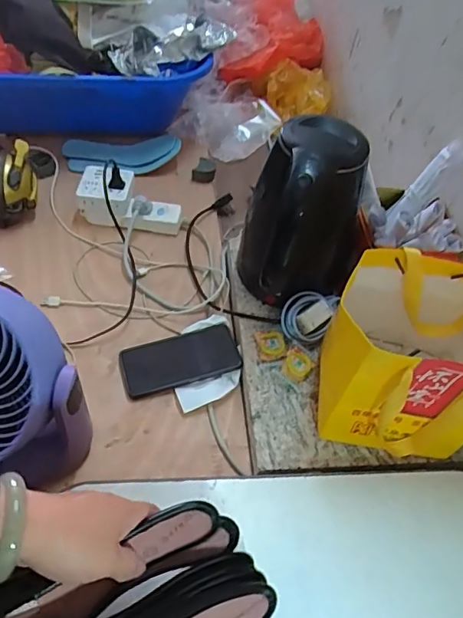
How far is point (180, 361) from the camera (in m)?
0.686
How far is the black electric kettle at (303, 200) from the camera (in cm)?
65.2
